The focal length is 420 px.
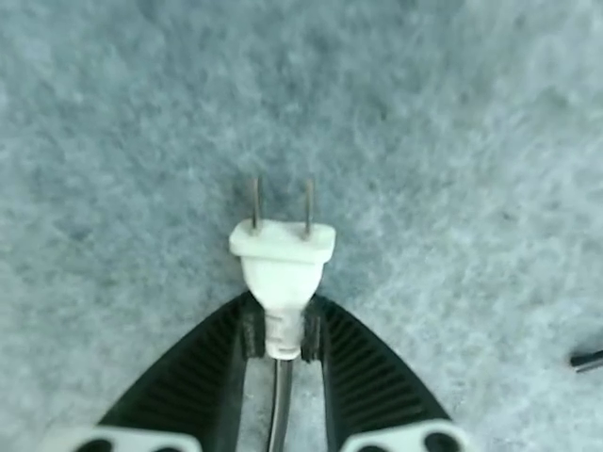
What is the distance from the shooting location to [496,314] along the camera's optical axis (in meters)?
0.102

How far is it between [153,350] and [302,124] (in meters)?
0.071

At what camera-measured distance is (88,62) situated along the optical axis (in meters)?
0.078

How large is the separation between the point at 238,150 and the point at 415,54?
3.8 centimetres

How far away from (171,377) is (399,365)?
0.160 feet

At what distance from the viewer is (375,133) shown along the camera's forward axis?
0.271ft

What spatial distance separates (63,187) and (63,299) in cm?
3.0

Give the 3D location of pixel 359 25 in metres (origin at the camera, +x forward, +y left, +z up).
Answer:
(0.074, -0.008, 0.035)

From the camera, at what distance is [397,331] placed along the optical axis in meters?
0.105

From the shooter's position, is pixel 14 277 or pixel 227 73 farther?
pixel 14 277

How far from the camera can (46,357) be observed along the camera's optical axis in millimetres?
112

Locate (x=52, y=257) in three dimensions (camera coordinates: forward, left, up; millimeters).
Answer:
(98, 60, -7)

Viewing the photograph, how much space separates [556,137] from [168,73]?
0.244 ft

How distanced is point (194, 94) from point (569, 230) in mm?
82

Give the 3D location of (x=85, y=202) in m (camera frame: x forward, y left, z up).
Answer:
(0.092, 0.049, 0.005)

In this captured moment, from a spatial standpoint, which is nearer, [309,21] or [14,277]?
[309,21]

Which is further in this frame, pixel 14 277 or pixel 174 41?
pixel 14 277

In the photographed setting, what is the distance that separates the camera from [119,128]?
0.274ft

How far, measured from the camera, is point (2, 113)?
0.081 meters

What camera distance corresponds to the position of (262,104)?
0.264ft

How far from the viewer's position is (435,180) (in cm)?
8.7
